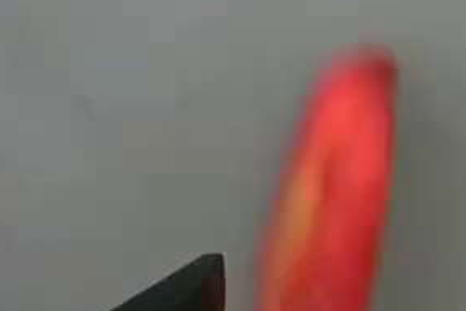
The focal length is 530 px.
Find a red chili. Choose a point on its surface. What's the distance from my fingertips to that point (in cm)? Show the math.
Where the fingertips would meet: at (359, 277), depth ≈ 11.0 cm
Red chili: at (321, 254), depth ≈ 14.4 cm
Ahead = object depth - fingertip depth = 14.4 - 11.0 = 3.4 cm
Right of the fingertips ≈ -0.7 cm
Down from the fingertips ≈ 0.0 cm
Distance = √(ahead² + right² + down²) = √(3.4² + (-0.7)² + 0.0²) = 3.5 cm
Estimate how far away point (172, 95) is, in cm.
16.7
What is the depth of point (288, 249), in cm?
14.7
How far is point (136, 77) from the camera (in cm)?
16.5
